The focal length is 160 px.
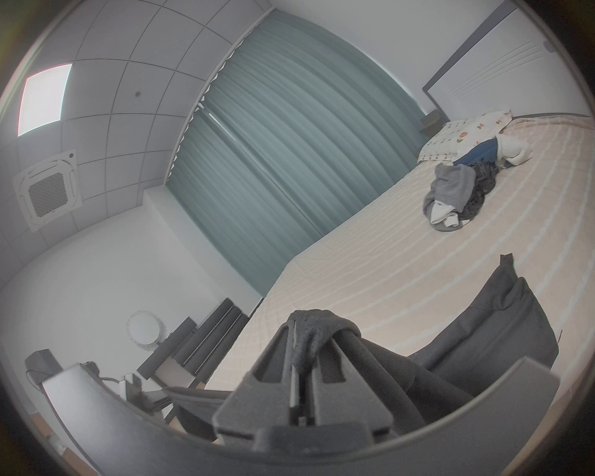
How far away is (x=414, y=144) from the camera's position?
47.78 inches

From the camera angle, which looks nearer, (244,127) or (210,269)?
(244,127)

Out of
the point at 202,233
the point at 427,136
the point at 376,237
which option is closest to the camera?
the point at 376,237

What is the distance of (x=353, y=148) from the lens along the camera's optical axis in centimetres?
142.5

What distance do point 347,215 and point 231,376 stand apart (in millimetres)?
1691

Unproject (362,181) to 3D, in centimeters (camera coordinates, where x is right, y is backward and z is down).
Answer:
(67.3, -153.1, -57.9)

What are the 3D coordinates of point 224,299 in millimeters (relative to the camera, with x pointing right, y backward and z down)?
(-1156, -2356, 982)

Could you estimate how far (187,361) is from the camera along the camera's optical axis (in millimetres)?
1456

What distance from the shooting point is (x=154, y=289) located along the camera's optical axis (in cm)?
186.4

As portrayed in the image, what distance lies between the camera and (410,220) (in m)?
0.594

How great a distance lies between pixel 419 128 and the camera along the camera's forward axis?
44.66 inches

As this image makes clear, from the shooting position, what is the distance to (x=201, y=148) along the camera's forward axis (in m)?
1.933

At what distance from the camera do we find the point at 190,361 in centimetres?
147.5

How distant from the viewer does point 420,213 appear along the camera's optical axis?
56.4 cm

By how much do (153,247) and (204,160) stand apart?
167.2cm

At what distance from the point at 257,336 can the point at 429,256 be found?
2.708 feet

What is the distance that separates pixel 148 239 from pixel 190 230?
30.89 inches

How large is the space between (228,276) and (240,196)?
4.428 ft

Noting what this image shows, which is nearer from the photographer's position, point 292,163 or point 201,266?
point 292,163

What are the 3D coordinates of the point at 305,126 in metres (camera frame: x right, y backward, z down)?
(0.085, -1.470, -1.157)

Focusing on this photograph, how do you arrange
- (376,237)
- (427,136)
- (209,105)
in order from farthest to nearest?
(209,105)
(427,136)
(376,237)

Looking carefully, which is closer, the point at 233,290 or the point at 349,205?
the point at 349,205

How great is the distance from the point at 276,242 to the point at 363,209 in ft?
4.113
